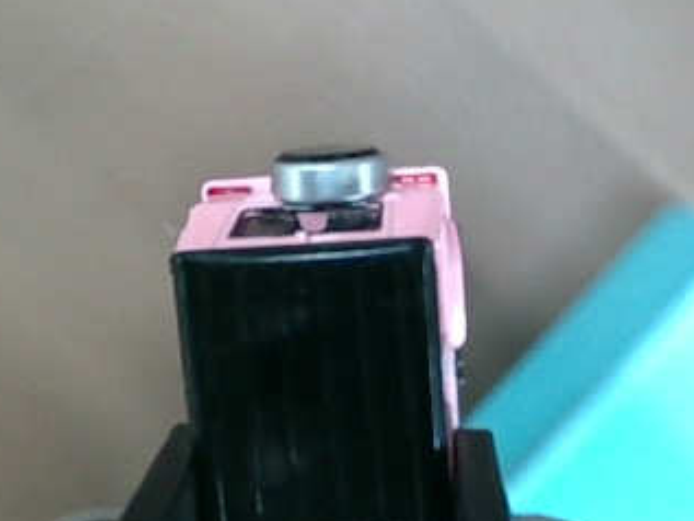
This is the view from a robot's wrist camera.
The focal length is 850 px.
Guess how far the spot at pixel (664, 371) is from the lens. 33.9cm
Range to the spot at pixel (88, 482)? 37.0cm
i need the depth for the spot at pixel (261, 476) 14.4cm
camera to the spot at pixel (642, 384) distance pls 34.0cm
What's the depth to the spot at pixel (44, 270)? 35.3cm
